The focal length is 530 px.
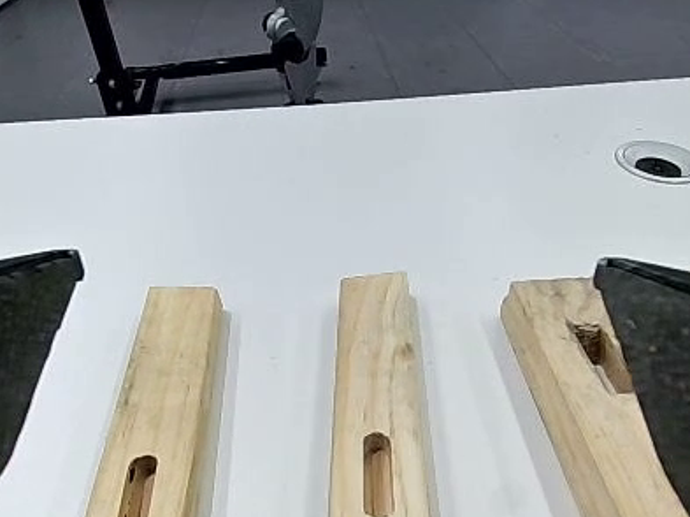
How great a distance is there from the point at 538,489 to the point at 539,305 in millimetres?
81

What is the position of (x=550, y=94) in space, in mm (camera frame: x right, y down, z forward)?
(187, -149, 476)

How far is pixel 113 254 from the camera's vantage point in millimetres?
330

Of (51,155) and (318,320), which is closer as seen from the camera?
(318,320)

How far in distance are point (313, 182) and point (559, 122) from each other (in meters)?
0.22

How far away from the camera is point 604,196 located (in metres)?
0.36

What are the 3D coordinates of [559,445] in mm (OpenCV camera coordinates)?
(88, 76, 218)

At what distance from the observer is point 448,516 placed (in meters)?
0.21

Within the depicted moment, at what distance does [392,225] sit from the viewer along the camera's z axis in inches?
13.56

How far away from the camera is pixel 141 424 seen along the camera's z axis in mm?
213

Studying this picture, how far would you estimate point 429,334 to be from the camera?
274 mm

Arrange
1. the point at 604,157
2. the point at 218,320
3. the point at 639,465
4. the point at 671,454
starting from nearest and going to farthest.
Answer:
the point at 671,454
the point at 639,465
the point at 218,320
the point at 604,157

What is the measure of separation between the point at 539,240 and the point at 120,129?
1.132 feet

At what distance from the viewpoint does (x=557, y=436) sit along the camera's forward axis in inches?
8.64

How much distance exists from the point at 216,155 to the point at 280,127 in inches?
2.42

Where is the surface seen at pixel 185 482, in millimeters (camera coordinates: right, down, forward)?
(-58, 81, 196)

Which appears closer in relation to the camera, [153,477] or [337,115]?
[153,477]

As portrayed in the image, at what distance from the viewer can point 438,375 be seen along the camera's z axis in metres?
0.26

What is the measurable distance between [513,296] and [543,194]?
0.13 m

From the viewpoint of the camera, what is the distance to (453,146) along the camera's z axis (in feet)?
1.36

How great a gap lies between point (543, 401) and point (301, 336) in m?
0.12

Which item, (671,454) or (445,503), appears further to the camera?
(445,503)

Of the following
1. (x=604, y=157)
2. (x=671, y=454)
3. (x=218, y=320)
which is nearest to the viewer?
(x=671, y=454)
